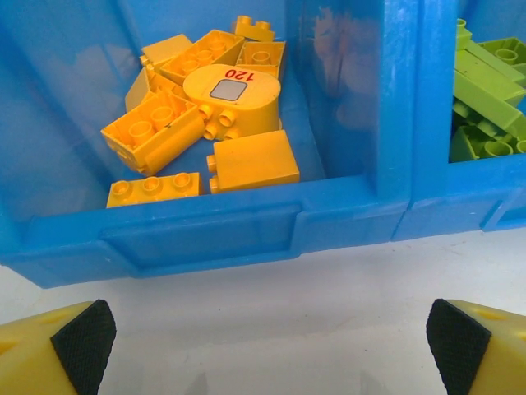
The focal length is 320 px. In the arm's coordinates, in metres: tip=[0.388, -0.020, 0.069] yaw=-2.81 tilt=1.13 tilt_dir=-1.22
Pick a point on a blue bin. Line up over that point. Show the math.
Blue bin: at (70, 63)
Going straight down, the gripper lands at: (275, 361)
Gap right in the picture ≈ -0.099 m
Gap up in the picture ≈ 0.124 m
Picture right, in the arm's axes = (cos(yaw), sin(yaw)) = (cos(-2.81), sin(-2.81)) = (-0.946, -0.326)
Picture up, in the arm's axes = (-sin(yaw), cos(yaw)) = (0.326, -0.946)
Move = gap right × picture right + gap up × picture up = -0.099 × (-0.946, -0.326) + 0.124 × (0.326, -0.946) = (0.134, -0.085) m
Goal = tip + move = (0.388, -0.020) + (0.134, -0.085) = (0.522, -0.105) m
Distance to move = √(0.134² + (-0.085)²) = 0.159 m
Lined up already (within 0.02 m)? 0.159 ≥ 0.02, so no
